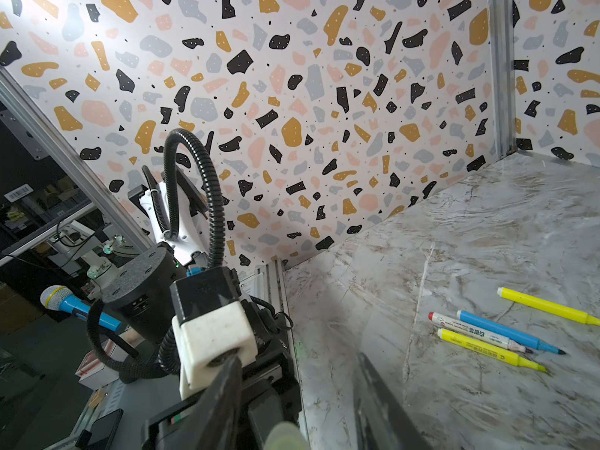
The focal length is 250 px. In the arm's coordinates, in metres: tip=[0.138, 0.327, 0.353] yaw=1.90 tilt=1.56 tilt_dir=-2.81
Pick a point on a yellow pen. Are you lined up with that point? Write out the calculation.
Yellow pen: pixel (450, 336)
Where the gripper would land, going straight down: below the picture
Error right in the picture: about 0.128 m
Error up in the picture: about 0.206 m
Picture right, in the arm's axes = (cos(yaw), sin(yaw)) = (cos(1.90), sin(1.90)) = (-0.323, 0.946)
Picture up, in the arm's axes = (-sin(yaw), cos(yaw)) = (-0.946, -0.323)
Move = error right * picture right + error up * picture up = 0.128 * (-0.323, 0.946) + 0.206 * (-0.946, -0.323) = (-0.236, 0.055) m
New position = tip + move = (0.138, 0.327) + (-0.236, 0.055) = (-0.098, 0.382) m
Length of the move = sqrt((-0.236)^2 + 0.055^2) = 0.242 m
Lined up (within 0.02 m)? 0.242 >= 0.02, so no
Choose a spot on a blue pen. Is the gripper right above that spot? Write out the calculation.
Blue pen: pixel (518, 336)
Where the gripper would land, going straight down: below the picture
Error right in the picture: about 0.206 m
Error up in the picture: about 0.179 m
Picture right, in the arm's axes = (cos(yaw), sin(yaw)) = (cos(1.90), sin(1.90)) = (-0.323, 0.946)
Picture up, in the arm's axes = (-sin(yaw), cos(yaw)) = (-0.946, -0.323)
Move = error right * picture right + error up * picture up = 0.206 * (-0.323, 0.946) + 0.179 * (-0.946, -0.323) = (-0.236, 0.137) m
New position = tip + move = (0.138, 0.327) + (-0.236, 0.137) = (-0.098, 0.464) m
Length of the move = sqrt((-0.236)^2 + 0.137^2) = 0.273 m
Lined up (within 0.02 m)? 0.273 >= 0.02, so no
